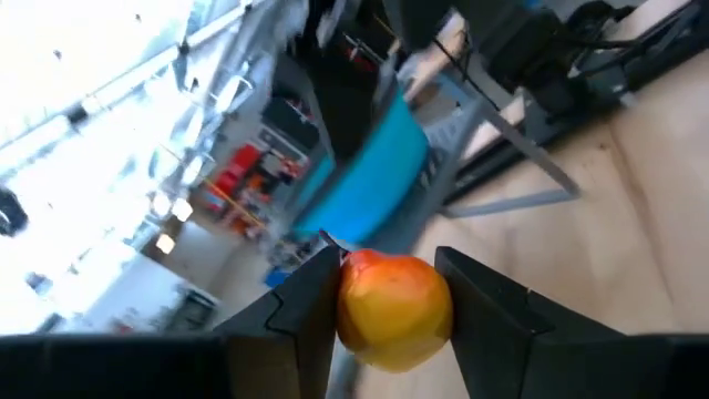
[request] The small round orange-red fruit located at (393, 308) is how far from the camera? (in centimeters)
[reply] ~8.6 centimeters.
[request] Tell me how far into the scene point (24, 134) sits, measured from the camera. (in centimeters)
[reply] ~248.2 centimeters.
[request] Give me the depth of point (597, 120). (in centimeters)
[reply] ~42.6 centimeters.
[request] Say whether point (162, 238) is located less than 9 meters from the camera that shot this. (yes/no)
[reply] Yes.
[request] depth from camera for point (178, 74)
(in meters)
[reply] ~3.913 meters.
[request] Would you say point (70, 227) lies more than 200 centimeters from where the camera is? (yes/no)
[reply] Yes.
